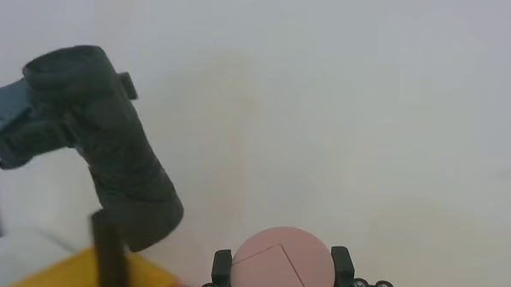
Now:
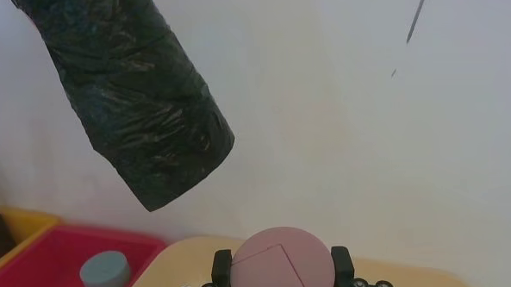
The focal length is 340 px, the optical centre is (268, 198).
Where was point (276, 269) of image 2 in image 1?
moved
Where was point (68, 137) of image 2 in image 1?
[210, 219]
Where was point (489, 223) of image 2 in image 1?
out of view
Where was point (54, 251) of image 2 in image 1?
out of view
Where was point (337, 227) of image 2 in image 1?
out of view
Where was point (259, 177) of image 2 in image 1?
out of view
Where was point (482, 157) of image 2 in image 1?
out of view
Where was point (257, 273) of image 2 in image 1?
moved
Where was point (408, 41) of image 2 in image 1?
out of view
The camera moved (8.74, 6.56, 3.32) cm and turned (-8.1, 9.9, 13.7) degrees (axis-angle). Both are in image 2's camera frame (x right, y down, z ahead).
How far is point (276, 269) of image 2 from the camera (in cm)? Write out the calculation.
Match in image 1: it moved, so can't triangulate
Depth by eye ≈ 16.1 cm
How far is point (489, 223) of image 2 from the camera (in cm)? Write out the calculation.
Match in image 1: out of view, so can't triangulate
Depth by eye ≈ 31.7 cm
